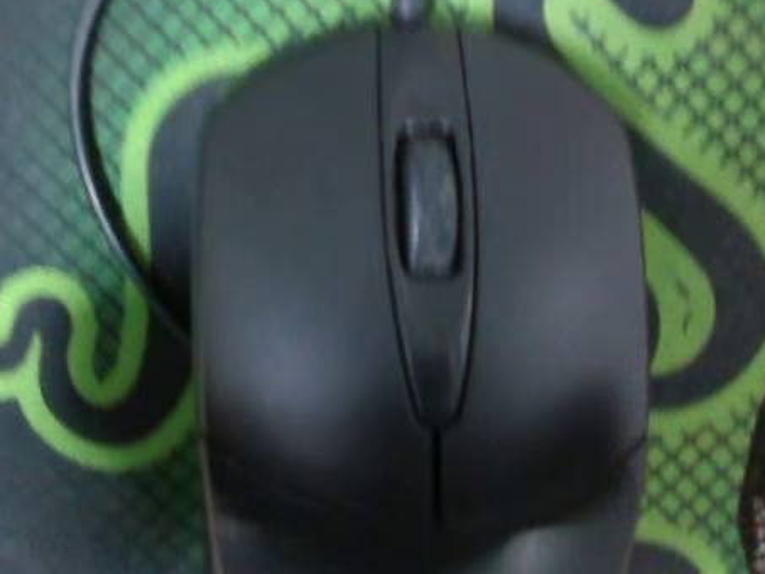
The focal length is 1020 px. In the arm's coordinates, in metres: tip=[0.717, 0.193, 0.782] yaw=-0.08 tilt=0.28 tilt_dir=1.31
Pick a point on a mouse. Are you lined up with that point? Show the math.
Mouse: at (421, 311)
Going straight down, the gripper lands at: (320, 478)
Error right in the image ~ 0.012 m
Error up in the image ~ 0.020 m
Image right, in the arm's axes = (cos(yaw), sin(yaw)) = (cos(-0.08), sin(-0.08)) = (0.997, -0.080)
Image up, in the arm's axes = (-sin(yaw), cos(yaw)) = (0.080, 0.997)
Move = error right * image right + error up * image up = 0.012 * (0.997, -0.080) + 0.020 * (0.080, 0.997) = (0.014, 0.019) m
Target = tip + move = (0.717, 0.193) + (0.014, 0.019) = (0.731, 0.212) m
Distance to move = sqrt(0.014**2 + 0.019**2) = 0.024 m
Lined up (within 0.02 m)? 0.024 >= 0.02, so no
